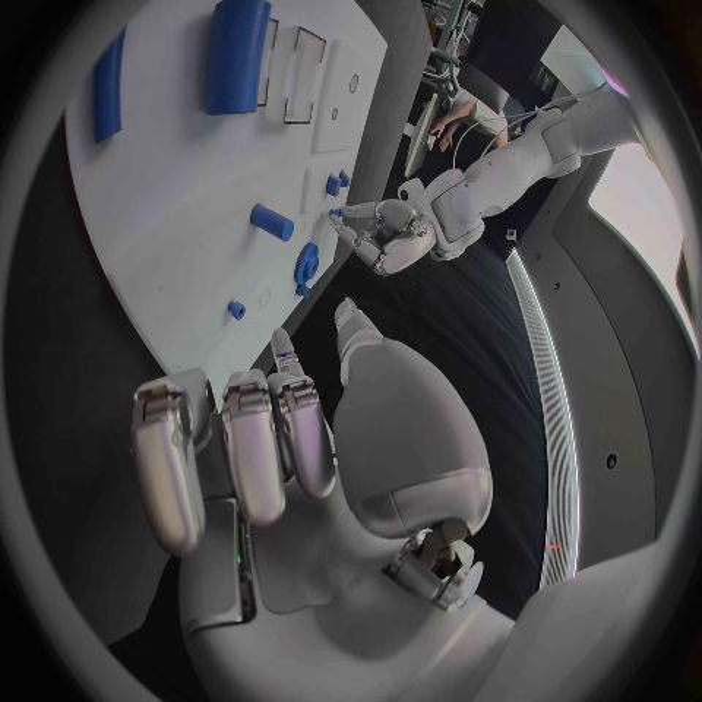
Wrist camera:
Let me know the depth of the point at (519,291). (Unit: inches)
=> 73in
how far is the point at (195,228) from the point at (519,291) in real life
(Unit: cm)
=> 295cm
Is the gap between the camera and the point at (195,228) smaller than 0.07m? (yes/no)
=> no
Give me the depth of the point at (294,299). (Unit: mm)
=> 339mm
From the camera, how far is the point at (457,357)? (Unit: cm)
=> 106cm
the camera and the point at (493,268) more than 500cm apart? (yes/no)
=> no
